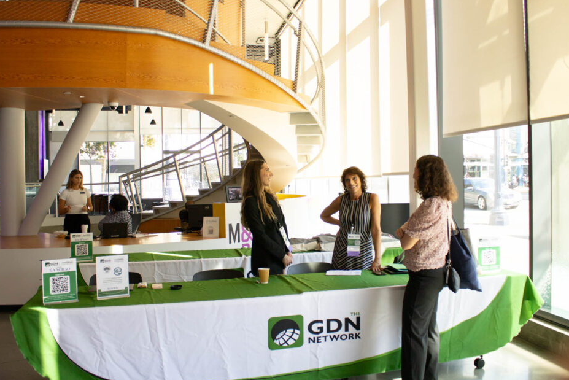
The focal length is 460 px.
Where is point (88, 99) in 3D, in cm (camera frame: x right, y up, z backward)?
(-240, 110, -559)

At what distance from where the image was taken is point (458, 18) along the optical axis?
4835mm

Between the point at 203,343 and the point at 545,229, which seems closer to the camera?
the point at 203,343

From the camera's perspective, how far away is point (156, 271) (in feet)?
13.6

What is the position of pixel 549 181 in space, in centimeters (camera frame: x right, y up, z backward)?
(217, 7, -376)

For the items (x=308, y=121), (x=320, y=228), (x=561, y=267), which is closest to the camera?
(x=561, y=267)

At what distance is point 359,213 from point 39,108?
484cm

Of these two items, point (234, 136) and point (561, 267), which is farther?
point (234, 136)

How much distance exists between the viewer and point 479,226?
5.08 meters

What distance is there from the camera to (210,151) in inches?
525

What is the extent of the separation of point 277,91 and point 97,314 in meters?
4.33

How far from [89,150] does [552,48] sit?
17.7 metres

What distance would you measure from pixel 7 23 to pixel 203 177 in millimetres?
9833

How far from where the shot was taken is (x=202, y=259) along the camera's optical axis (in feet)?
13.8

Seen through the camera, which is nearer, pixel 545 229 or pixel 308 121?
pixel 545 229

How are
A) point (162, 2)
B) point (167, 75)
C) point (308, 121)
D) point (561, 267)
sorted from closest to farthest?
point (561, 267)
point (167, 75)
point (162, 2)
point (308, 121)

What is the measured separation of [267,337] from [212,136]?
317 inches

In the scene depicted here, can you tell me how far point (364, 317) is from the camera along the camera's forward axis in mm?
2835

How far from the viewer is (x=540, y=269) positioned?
12.7 ft

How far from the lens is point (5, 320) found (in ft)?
15.7

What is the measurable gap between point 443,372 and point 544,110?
2.11 metres

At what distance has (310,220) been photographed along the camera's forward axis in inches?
358

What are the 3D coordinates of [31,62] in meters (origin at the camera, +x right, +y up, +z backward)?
(-2.51, 1.26, -4.53)
